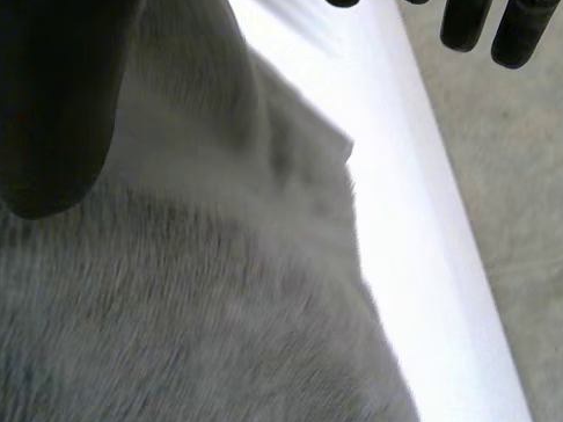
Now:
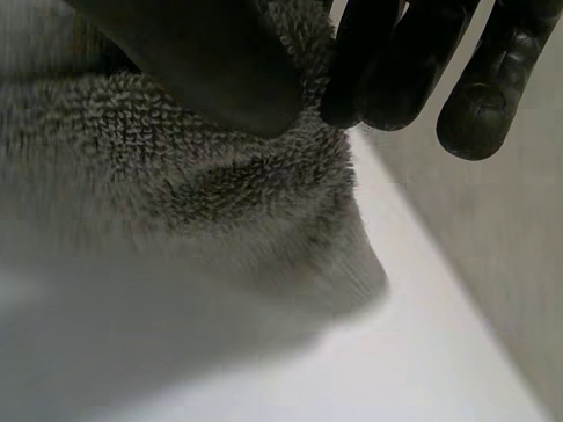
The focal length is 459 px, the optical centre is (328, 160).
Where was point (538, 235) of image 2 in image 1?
[546, 371]
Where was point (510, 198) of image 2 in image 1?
[525, 327]
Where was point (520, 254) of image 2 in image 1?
[525, 386]
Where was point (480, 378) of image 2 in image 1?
out of view
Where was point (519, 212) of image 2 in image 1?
[532, 343]
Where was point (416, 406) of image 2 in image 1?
out of view
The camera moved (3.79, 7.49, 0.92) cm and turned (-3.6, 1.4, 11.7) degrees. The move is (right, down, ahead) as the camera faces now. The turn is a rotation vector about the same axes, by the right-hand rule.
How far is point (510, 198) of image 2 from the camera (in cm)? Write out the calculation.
Match in image 1: (525, 327)
Lens distortion: small
Corrected for the turn = (525, 327) rotated by (3.6, -1.4, -11.7) degrees = (535, 253)
Disparity in y = 253 − 198 = 55 px
Pixels from centre = 253 − 160 = 93 px
Depth = (focal length × move down − pixels from centre × move ahead) ÷ disparity = (459 × 7.49 − 93 × 0.92) ÷ 55 = (3437.91 − 85.56) ÷ 55 = 3352.35 ÷ 55 = 61.0 cm
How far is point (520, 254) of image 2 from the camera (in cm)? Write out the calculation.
Match in image 1: (525, 386)
Lens distortion: small
Corrected for the turn = (525, 386) rotated by (3.6, -1.4, -11.7) degrees = (544, 308)
Disparity in y = 308 − 254 = 54 px
Pixels from centre = 308 − 160 = 148 px
Depth = (focal length × move down − pixels from centre × move ahead) ÷ disparity = (459 × 7.49 − 148 × 0.92) ÷ 54 = (3437.91 − 136.16) ÷ 54 = 3301.75 ÷ 54 = 61.1 cm
